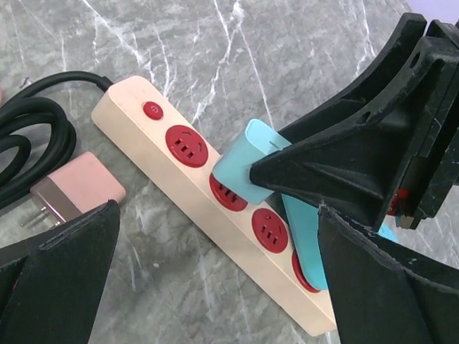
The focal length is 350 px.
With zero at the image's left edge, would a horizontal ruler reading at the teal socket block at [259, 140] exceed one at the beige power strip at [132, 113]? Format: JSON
Answer: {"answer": "yes"}
Which way in the image should the beige power strip at [132, 113] be dragged so it ends up nearer the teal socket block at [259, 140], right or left? Format: JSON
Answer: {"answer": "right"}
To slide the plug at [81, 186] to the nearest side edge of the photo, which way should it move, left or right? Format: JSON
Answer: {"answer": "left"}
